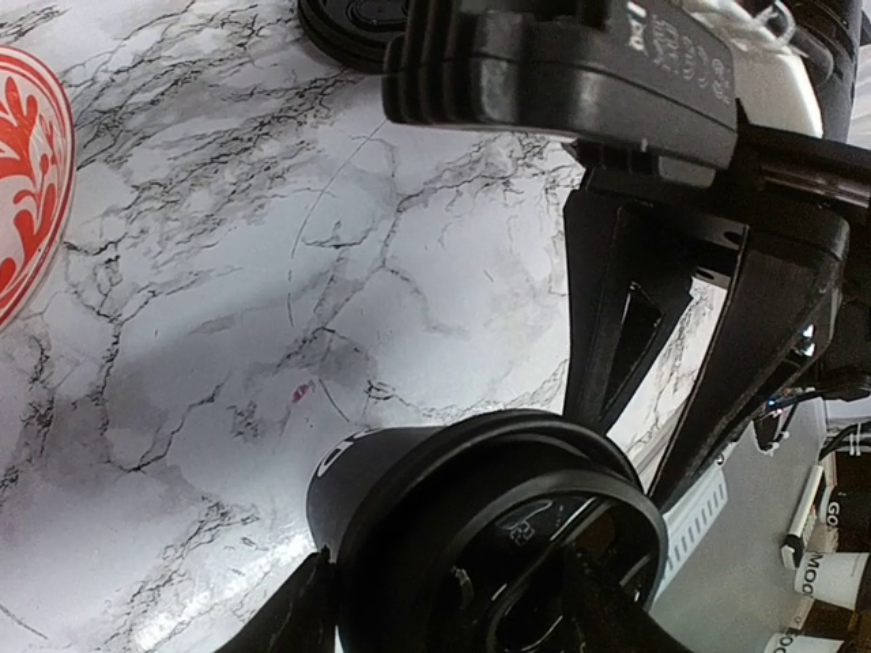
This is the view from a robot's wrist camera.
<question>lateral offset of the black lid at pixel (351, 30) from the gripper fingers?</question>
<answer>4.6 cm left.</answer>
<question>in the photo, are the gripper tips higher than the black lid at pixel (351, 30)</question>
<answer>No.</answer>
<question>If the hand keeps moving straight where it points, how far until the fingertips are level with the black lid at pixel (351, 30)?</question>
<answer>16.7 cm.</answer>
